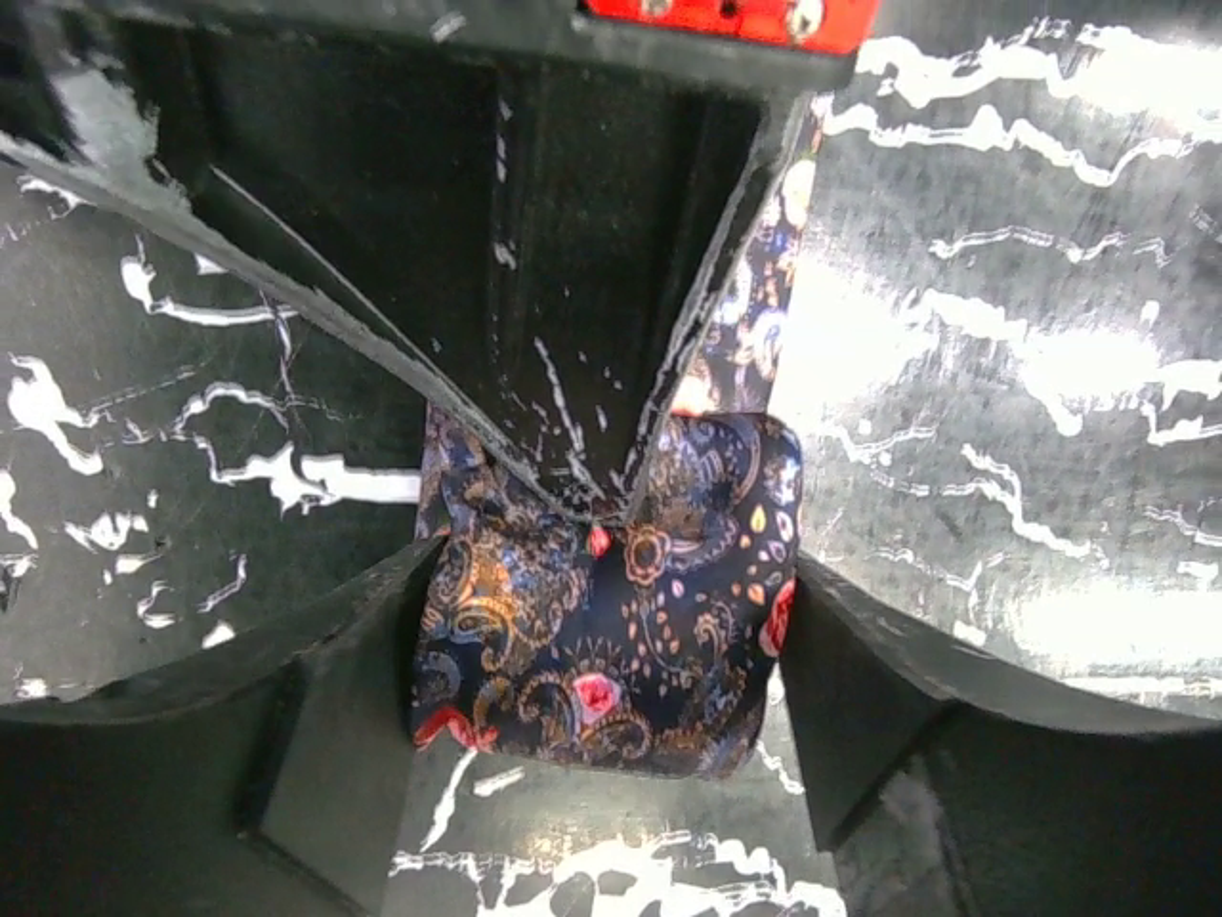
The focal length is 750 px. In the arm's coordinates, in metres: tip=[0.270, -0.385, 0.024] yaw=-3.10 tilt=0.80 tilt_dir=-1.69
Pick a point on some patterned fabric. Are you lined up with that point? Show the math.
Patterned fabric: pixel (600, 648)
Going straight down, the gripper lands at: (604, 562)
Error right in the image: about -0.005 m
Error up in the image: about -0.007 m
Image right, in the arm's axes = (cos(yaw), sin(yaw)) = (cos(-3.10), sin(-3.10)) = (-0.999, -0.042)
Image up, in the arm's axes = (-sin(yaw), cos(yaw)) = (0.042, -0.999)
Move = error right * image right + error up * image up = -0.005 * (-0.999, -0.042) + (-0.007) * (0.042, -0.999) = (0.005, 0.007) m
Goal = tip + move = (0.270, -0.385) + (0.005, 0.007) = (0.275, -0.378) m
Distance to move = sqrt(0.005^2 + 0.007^2) = 0.009 m
Lined up (within 0.02 m)? 0.009 < 0.02, so yes
